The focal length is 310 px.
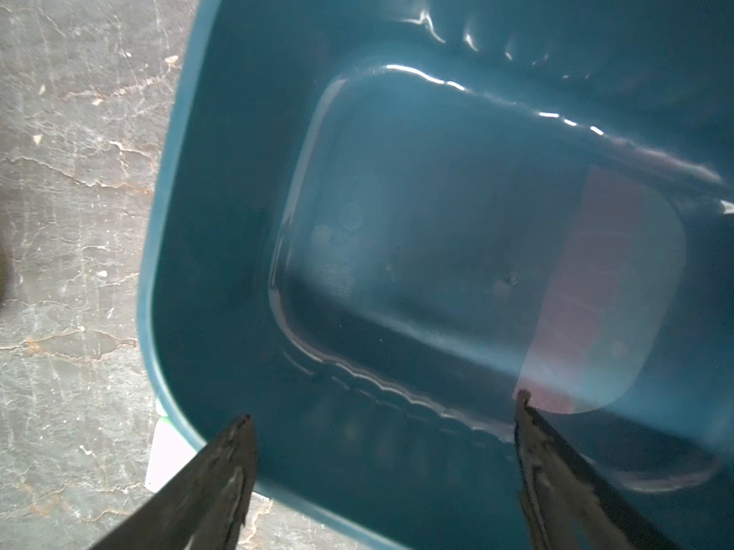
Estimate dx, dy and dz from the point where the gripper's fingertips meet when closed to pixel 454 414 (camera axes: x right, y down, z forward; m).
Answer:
(0.038, 0.014, 0.054)

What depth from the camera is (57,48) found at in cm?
16.9

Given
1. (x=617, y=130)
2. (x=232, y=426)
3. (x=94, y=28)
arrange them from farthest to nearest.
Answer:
(x=94, y=28) → (x=617, y=130) → (x=232, y=426)

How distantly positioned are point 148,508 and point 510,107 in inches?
6.82

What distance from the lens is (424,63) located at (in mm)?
135

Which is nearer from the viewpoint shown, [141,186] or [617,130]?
[617,130]

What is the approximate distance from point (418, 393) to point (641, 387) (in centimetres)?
10.3

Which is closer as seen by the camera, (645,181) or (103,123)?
(645,181)

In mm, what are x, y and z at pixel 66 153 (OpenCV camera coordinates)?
(-163, -62, 175)

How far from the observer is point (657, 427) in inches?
5.41

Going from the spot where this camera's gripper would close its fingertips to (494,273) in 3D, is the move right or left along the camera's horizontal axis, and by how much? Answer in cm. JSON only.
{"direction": "right", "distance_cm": 5.4}

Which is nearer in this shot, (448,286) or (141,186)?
(448,286)

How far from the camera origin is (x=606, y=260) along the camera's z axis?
0.437 feet

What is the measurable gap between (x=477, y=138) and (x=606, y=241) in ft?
0.23

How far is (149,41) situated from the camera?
0.522 feet

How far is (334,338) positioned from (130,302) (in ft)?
0.39

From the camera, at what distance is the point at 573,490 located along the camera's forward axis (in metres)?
0.07

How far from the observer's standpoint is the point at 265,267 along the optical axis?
15.5 centimetres

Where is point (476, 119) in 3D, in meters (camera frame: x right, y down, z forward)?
(0.049, -0.065, 0.135)

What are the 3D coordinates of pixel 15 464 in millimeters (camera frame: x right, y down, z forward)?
(-222, 112, 208)

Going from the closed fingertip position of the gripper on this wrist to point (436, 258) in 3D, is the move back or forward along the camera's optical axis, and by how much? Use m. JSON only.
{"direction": "forward", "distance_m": 0.049}

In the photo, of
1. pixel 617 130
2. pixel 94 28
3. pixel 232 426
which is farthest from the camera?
pixel 94 28

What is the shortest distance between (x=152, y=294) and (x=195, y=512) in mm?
61

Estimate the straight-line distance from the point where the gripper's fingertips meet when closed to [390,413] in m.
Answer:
0.05

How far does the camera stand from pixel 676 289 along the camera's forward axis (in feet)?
0.43

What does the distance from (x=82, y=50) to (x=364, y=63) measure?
0.494ft

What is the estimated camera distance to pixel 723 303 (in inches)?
5.00
